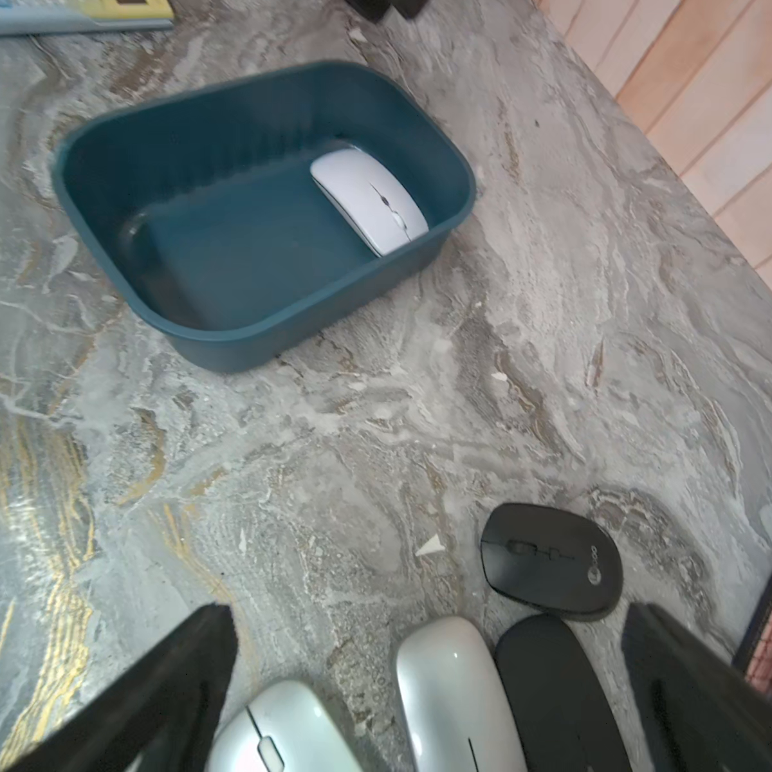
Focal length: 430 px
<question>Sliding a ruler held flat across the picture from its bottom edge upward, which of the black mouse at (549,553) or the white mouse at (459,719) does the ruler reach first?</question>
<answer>the white mouse</answer>
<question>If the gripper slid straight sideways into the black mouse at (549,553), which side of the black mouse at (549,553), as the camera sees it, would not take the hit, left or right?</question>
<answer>right</answer>
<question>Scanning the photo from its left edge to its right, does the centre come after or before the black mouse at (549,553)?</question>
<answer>before</answer>
